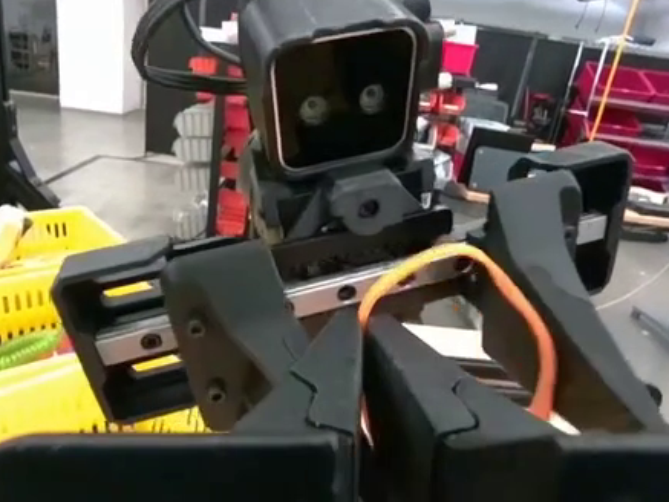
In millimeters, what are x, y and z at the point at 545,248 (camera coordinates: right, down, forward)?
(56, -1, 134)

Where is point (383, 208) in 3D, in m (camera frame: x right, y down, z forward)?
(0.015, -0.013, 0.151)

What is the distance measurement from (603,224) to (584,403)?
2.85 inches

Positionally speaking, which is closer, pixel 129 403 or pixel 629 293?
pixel 129 403

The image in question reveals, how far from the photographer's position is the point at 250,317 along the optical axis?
0.397 feet

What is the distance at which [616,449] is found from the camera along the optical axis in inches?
1.38

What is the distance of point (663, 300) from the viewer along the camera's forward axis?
3237 mm

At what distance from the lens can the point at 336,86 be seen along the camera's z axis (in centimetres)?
13.9

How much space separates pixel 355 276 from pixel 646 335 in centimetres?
318.1

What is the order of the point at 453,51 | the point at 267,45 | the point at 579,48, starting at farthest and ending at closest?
the point at 579,48 > the point at 453,51 > the point at 267,45

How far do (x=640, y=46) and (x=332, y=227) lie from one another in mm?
5447

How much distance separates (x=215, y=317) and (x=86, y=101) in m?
5.329

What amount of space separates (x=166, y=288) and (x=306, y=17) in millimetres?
82

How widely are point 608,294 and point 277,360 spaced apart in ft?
11.793

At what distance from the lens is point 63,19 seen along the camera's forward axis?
4365mm

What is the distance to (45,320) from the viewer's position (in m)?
0.340

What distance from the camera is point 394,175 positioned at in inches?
6.22

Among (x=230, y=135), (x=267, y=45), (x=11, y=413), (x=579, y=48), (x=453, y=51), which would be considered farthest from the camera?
(x=579, y=48)

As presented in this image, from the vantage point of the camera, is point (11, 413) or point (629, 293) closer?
point (11, 413)

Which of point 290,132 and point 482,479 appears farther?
point 290,132

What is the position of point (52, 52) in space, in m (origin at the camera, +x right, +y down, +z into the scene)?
(-2.747, -1.933, 4.609)

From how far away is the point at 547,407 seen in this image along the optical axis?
128 millimetres

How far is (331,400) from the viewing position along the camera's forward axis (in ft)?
0.215
